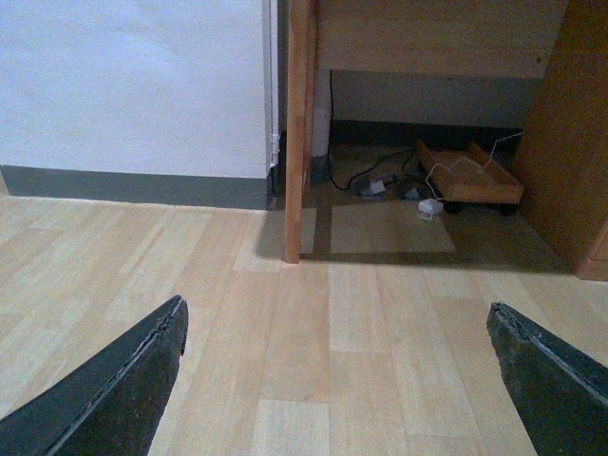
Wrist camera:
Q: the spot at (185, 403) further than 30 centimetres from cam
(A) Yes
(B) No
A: (A)
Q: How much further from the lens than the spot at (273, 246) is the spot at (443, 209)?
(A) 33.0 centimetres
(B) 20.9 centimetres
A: (B)
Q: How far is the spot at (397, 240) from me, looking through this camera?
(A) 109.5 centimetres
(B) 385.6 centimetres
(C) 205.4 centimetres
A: (A)
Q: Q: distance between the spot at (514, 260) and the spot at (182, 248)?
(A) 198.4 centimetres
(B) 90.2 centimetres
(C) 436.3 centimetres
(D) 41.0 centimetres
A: (B)
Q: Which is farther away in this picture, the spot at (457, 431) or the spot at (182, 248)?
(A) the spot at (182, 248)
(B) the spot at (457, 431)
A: (A)
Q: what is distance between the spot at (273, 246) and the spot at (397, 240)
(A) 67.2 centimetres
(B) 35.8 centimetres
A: (B)
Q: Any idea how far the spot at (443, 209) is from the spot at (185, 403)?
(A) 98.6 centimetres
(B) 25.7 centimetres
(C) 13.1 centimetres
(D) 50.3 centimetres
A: (A)
